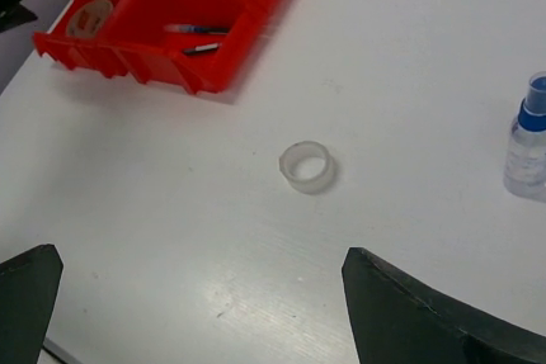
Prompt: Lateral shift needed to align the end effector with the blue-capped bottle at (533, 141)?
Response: Right: 0.228 m

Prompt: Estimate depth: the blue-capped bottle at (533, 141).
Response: Approximately 0.349 m

